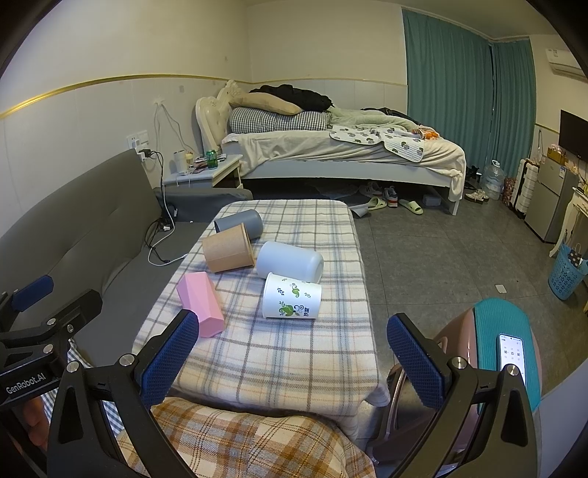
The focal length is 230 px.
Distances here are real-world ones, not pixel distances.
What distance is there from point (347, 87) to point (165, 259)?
9.677 ft

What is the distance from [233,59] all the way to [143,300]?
8.708 ft

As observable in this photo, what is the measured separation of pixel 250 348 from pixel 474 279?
1333 millimetres

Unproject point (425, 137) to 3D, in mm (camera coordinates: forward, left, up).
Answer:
(1423, -1048, 871)

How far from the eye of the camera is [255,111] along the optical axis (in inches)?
65.94

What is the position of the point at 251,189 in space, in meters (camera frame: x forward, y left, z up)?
(1.969, 0.380, 0.520)

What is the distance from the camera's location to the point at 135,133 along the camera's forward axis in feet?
3.037

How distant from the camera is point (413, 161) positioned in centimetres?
141.5

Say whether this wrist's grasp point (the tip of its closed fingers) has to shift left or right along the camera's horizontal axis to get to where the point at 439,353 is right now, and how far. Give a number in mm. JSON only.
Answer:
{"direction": "right", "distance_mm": 57}

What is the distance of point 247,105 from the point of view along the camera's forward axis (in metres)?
1.706

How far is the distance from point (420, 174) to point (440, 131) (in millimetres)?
1914

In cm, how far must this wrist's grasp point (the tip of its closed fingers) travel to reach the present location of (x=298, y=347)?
20.9

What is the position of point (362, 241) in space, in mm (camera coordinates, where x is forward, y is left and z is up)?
(1385, -434, 36)

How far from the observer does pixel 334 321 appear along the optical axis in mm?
339

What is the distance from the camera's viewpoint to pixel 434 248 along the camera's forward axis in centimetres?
128.4

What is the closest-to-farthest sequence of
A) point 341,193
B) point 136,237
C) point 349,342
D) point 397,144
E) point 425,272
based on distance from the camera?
point 349,342 → point 136,237 → point 425,272 → point 397,144 → point 341,193

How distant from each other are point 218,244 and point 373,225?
1327mm

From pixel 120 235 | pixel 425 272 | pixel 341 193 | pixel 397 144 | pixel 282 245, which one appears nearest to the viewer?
pixel 282 245

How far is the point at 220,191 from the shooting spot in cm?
102.6

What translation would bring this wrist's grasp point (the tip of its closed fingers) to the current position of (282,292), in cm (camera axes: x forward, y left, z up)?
(18.8, 1.6, -2.7)

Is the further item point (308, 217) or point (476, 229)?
point (476, 229)

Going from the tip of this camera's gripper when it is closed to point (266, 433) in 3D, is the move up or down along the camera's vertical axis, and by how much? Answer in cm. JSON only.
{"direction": "down", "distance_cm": 16.9}

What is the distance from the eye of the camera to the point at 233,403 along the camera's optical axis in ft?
0.813

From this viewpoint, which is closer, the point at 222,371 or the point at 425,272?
the point at 222,371

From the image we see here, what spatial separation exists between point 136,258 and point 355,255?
0.921m

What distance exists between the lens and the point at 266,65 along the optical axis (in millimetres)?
2351

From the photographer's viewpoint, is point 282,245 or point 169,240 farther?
point 169,240
